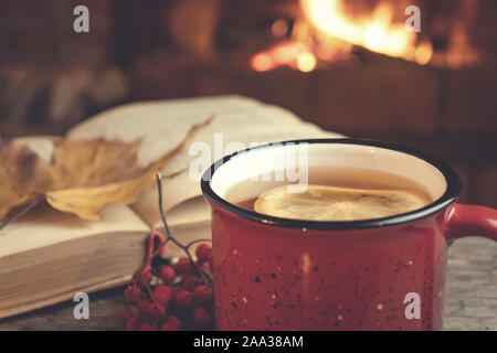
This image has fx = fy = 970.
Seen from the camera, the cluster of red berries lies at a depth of 362 millimetres.
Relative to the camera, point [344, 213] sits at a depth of 315 millimetres.
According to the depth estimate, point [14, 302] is 368 millimetres from the camera.
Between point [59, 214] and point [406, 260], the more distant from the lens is point [59, 214].
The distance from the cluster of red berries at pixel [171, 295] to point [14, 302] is 60 millimetres.
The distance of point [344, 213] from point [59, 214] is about 131 millimetres.
